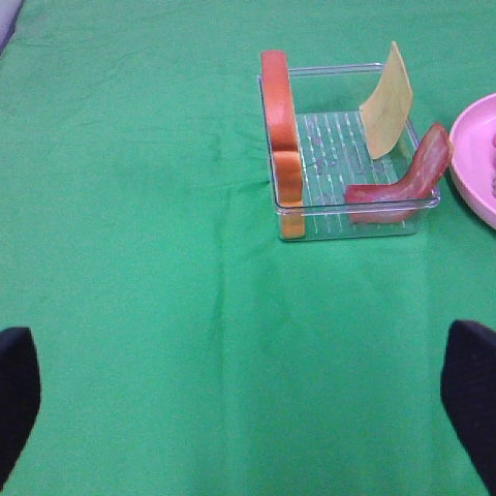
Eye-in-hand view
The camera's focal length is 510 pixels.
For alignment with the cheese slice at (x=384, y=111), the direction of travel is right.
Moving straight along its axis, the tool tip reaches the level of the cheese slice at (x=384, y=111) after 39.8 cm.
